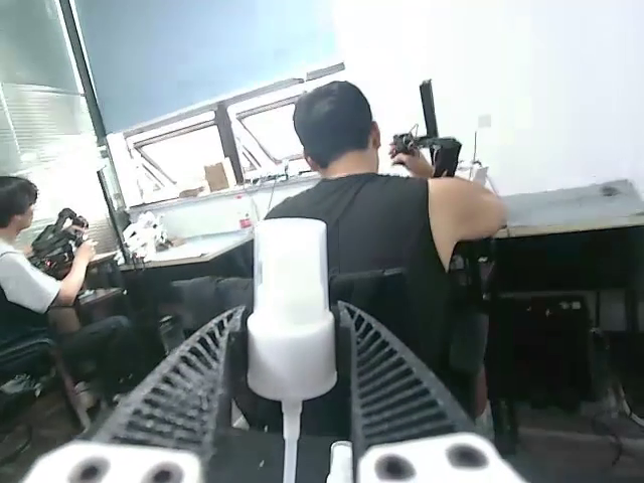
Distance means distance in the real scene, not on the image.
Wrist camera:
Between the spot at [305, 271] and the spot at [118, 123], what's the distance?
2.872 m

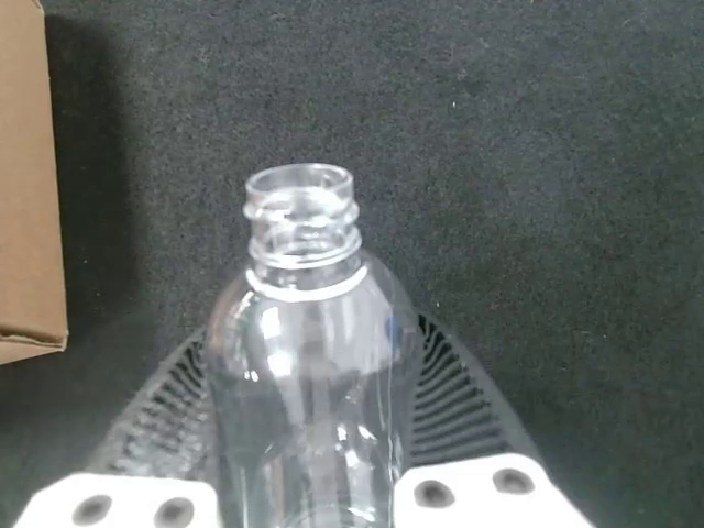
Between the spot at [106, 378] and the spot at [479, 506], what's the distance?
0.140 m

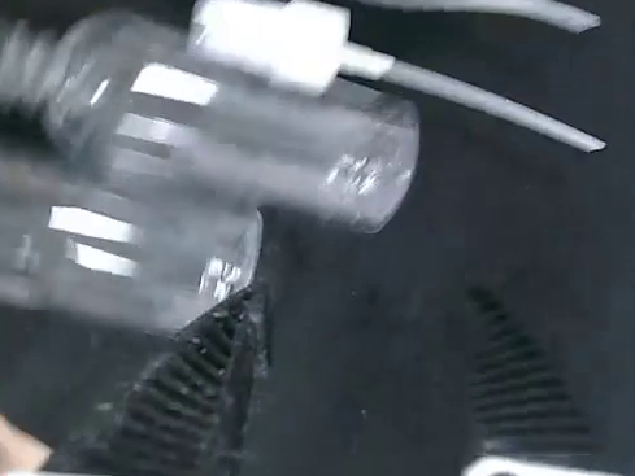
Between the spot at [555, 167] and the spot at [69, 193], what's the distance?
0.168 m

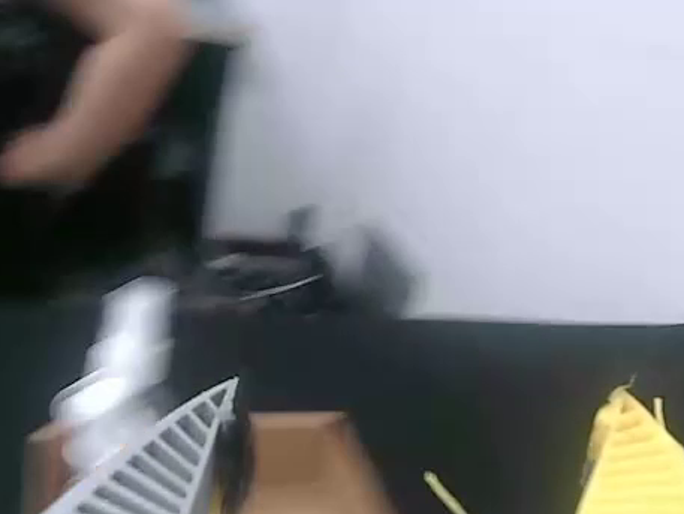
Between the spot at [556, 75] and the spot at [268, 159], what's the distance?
1.014 m

